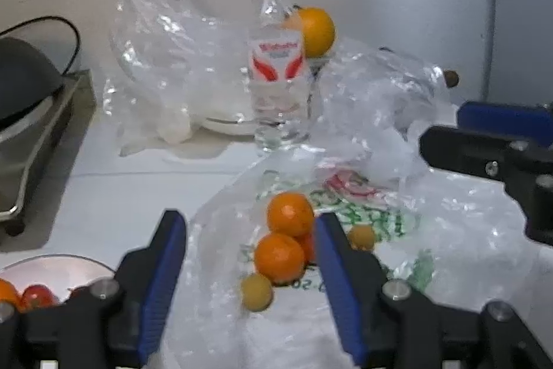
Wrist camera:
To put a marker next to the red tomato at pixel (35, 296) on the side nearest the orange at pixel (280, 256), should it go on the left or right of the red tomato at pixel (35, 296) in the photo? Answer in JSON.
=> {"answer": "right"}
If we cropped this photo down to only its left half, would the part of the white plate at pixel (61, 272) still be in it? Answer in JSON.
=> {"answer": "yes"}
